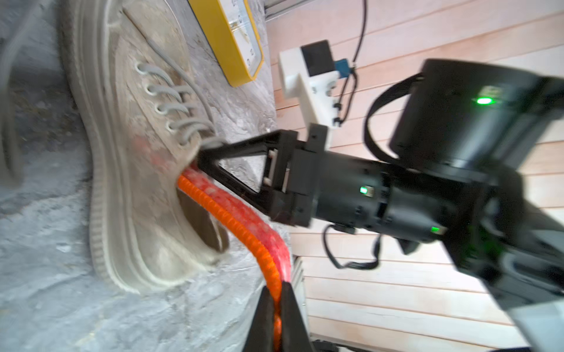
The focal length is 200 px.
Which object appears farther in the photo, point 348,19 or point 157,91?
point 348,19

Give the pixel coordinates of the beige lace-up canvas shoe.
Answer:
(131, 189)

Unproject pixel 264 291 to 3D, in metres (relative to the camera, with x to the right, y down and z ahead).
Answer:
(-0.005, 0.046, 0.086)

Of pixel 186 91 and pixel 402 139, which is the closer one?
pixel 402 139

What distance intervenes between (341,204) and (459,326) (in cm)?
68.8

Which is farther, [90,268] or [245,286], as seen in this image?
[245,286]

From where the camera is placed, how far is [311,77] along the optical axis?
0.528 feet

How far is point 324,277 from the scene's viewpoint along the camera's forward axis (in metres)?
0.65

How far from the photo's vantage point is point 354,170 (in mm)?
147

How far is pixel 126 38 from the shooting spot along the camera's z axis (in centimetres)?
15.7

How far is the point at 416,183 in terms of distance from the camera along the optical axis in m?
0.14

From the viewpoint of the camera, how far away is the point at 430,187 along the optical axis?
140mm

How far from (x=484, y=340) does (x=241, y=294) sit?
670 millimetres

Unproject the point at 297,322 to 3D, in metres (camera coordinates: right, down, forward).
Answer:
(0.007, 0.047, 0.069)

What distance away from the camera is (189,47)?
25.7 centimetres

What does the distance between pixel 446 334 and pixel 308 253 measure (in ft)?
1.38

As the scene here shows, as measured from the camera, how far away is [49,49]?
138mm

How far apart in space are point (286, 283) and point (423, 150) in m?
0.12
